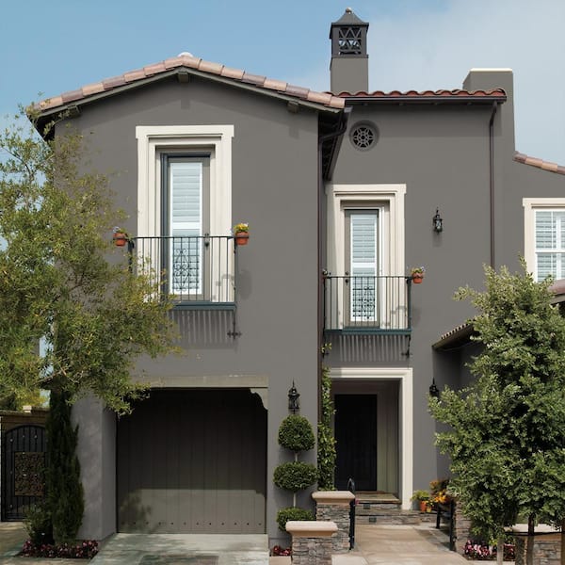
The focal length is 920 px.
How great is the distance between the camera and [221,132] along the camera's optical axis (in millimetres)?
14023

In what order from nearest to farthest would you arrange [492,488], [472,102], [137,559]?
1. [492,488]
2. [137,559]
3. [472,102]

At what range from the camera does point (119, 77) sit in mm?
13992

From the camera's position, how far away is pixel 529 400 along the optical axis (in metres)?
9.35

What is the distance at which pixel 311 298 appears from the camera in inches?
543

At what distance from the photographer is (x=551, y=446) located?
9492 mm

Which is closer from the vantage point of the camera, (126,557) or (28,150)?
(28,150)

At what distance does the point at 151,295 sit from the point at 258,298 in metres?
1.94

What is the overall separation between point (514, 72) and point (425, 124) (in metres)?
2.77

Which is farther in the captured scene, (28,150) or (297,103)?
(297,103)

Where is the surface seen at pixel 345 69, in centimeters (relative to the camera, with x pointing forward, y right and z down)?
(2008, 136, -463)

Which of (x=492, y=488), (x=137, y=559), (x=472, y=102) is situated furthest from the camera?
(x=472, y=102)

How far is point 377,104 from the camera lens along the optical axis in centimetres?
1814

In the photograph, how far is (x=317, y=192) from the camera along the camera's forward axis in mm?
13938

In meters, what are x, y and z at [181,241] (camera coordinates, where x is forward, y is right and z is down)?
(14.05, -1.54, -0.62)

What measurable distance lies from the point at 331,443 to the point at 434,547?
2.24 metres

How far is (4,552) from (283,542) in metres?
4.11

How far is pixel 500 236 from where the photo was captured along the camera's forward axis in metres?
17.7

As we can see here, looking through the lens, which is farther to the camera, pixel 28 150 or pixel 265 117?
pixel 265 117

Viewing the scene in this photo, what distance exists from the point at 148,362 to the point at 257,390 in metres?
1.68

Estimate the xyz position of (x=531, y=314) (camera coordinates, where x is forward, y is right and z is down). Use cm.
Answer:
(955, 257, 34)

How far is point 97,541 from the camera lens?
13461 millimetres

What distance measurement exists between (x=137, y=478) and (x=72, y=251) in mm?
5831
